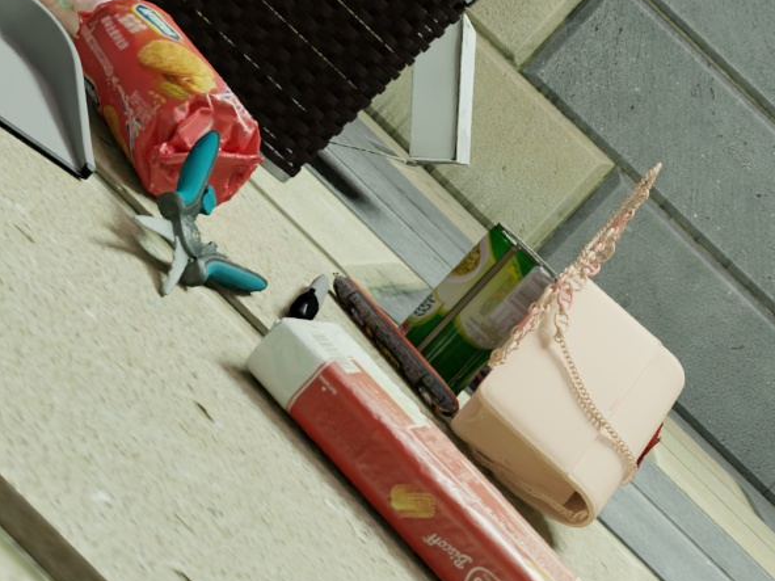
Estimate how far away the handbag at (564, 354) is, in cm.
77.0
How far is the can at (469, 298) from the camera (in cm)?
87.0
